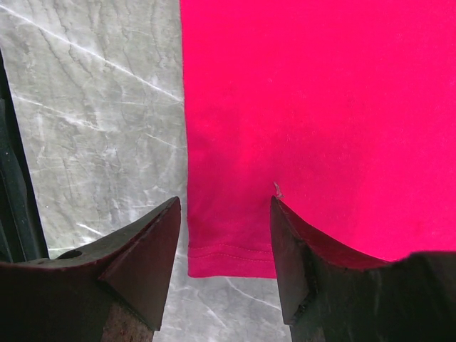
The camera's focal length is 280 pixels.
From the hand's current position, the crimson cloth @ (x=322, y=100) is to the right.
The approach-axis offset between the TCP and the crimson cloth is 3.1cm.
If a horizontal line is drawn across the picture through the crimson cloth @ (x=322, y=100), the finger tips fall below it.
